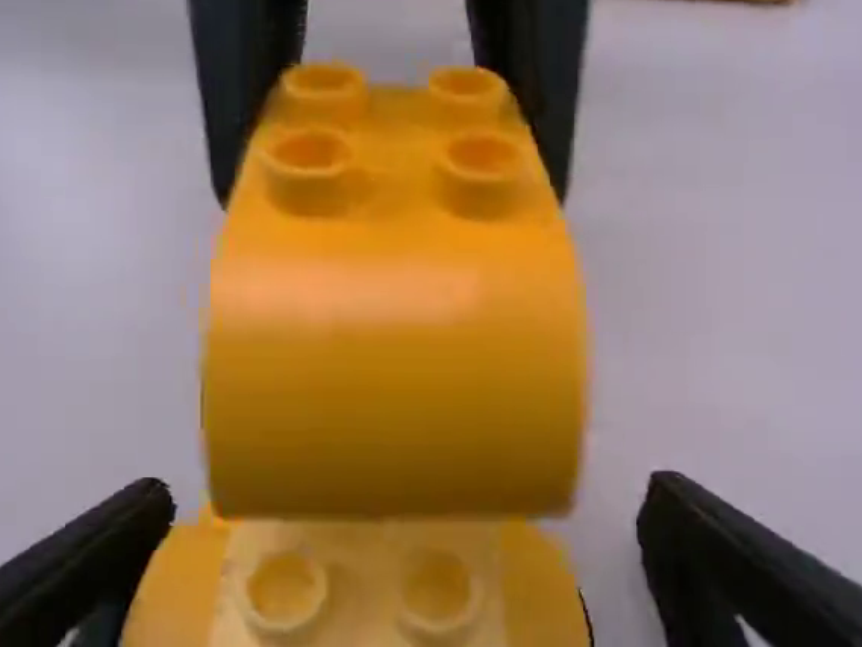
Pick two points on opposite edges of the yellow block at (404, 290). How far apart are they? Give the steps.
True size ≈ 3.2 cm
Edges: (211, 290), (580, 290)
Apparent size = 580 − 211 = 369 px
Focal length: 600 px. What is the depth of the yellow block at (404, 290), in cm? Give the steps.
Distance = focal length × true size / apparent size = 600 × 3.2 / 369 = 5.2 cm
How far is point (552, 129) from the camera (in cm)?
7.2
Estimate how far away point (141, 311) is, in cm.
15.1
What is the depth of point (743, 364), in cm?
14.7
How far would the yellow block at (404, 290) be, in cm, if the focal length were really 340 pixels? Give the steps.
Distance = focal length × true size / apparent size = 340 × 3.2 / 369 = 2.9 cm
